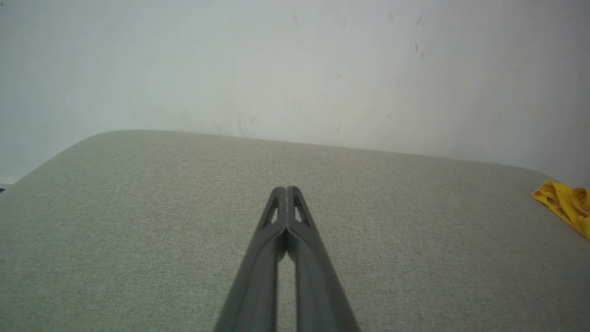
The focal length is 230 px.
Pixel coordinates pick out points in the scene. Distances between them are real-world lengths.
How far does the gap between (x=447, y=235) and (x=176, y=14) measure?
636mm

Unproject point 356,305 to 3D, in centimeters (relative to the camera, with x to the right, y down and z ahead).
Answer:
(5.5, 12.9, 20.0)

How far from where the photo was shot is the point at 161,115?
23.96 inches

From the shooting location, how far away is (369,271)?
8.91 inches

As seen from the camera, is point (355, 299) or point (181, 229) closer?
point (355, 299)

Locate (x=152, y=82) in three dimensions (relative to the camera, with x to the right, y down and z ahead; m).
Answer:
(-0.354, -0.193, 0.561)

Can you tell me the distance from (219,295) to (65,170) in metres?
0.32

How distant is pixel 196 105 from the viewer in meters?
0.59

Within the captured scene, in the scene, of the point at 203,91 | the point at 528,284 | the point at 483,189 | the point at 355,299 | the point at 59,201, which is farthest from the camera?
the point at 203,91

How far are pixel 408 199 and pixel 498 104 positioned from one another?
1.643 ft

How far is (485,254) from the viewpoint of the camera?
257 millimetres

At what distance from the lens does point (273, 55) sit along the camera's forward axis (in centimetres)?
52.7

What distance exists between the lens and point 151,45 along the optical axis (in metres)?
0.52

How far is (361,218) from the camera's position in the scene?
0.28 meters

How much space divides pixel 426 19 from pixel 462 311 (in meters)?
0.55

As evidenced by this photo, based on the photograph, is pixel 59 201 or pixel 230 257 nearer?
pixel 230 257

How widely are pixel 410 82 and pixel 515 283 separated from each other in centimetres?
46.4

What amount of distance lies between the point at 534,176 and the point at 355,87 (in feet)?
1.43

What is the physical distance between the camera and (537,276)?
9.46 inches

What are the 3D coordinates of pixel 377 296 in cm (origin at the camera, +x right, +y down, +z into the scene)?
(7.6, 12.6, 20.8)

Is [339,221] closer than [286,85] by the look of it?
Yes

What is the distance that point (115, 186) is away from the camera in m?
0.30

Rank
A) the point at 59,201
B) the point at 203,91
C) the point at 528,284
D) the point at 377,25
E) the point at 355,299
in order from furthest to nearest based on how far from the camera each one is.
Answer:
the point at 203,91, the point at 377,25, the point at 59,201, the point at 528,284, the point at 355,299
